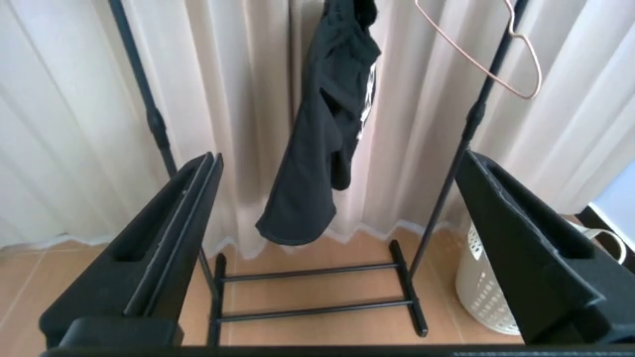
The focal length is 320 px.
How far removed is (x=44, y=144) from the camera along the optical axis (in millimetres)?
978

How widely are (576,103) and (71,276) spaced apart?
1948mm

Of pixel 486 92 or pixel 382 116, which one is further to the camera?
pixel 382 116

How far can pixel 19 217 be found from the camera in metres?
1.179

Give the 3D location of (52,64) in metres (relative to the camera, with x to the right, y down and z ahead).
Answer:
(-0.664, -0.286, 0.824)

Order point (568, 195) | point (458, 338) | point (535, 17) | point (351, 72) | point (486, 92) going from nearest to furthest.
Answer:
point (351, 72) → point (486, 92) → point (535, 17) → point (458, 338) → point (568, 195)

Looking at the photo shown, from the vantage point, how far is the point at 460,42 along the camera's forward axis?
0.946 metres

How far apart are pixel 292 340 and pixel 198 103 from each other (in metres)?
0.878

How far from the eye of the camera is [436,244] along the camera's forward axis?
1524mm

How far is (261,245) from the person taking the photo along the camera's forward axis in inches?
56.80

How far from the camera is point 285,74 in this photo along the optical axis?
2.984 ft

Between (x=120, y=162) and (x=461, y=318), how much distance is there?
135.8 cm

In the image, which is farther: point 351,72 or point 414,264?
point 414,264

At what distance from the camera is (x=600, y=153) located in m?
1.290

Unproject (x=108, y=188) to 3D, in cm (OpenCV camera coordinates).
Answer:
(-71.8, 3.9, 113.4)

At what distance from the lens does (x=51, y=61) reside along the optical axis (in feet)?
2.682

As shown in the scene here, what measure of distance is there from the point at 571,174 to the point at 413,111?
34.20 inches

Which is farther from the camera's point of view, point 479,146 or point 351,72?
point 479,146

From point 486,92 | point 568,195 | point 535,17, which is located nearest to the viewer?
point 486,92

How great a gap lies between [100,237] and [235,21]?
1051mm

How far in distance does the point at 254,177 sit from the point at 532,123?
100.4cm

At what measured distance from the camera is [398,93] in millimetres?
1026

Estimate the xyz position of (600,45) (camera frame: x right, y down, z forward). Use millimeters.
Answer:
(838, -388, 950)
